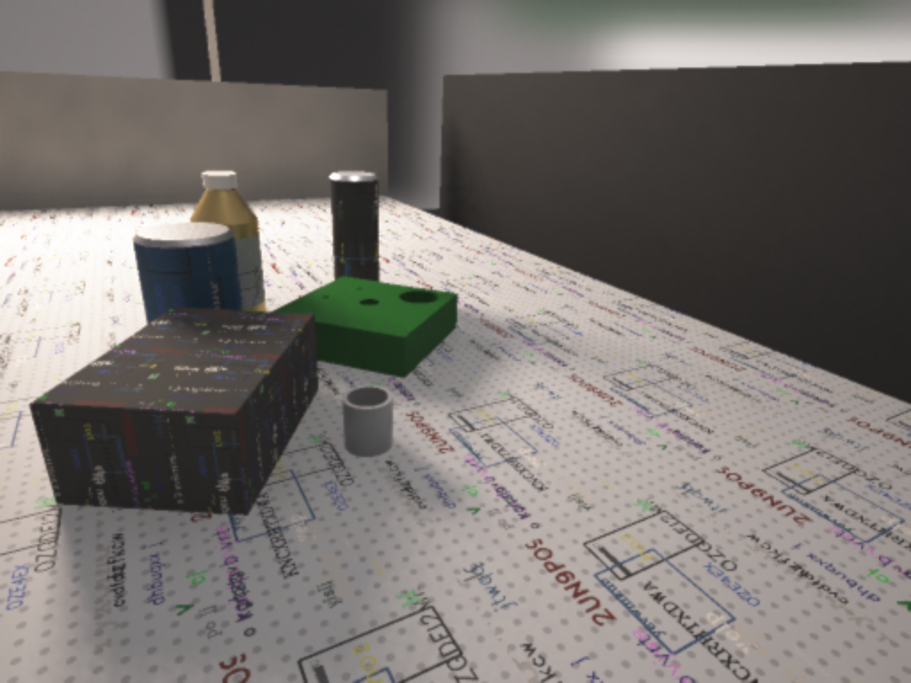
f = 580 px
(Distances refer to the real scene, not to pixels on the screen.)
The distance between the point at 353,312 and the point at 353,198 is 17.1 cm.
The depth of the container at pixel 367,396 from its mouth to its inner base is 3.1 cm.
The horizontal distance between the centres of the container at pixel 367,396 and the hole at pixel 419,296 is 20.4 cm.
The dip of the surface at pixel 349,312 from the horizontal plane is 0°.
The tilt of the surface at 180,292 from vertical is 0°.
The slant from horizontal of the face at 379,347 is 90°.
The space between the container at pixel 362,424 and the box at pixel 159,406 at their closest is 3.6 cm.
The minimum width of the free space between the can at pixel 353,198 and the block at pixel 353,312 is 4.2 cm.
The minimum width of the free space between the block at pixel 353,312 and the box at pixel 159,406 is 4.6 cm.
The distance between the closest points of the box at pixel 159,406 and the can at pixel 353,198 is 23.1 cm.
